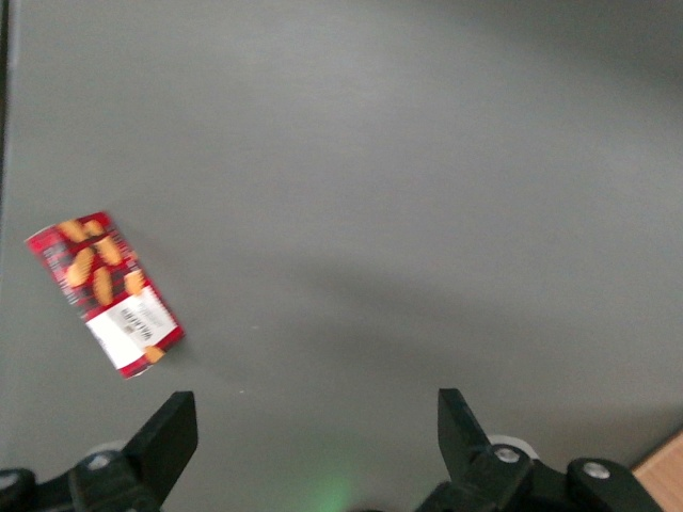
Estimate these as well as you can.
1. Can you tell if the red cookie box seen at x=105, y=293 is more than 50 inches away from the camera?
no
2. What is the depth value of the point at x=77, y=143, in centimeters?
56.2 centimeters
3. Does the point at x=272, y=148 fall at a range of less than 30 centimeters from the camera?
no
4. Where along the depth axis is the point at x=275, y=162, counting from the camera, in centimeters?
55.6 centimeters
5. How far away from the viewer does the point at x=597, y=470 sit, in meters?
0.094 meters
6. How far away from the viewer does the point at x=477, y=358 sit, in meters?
0.614 meters
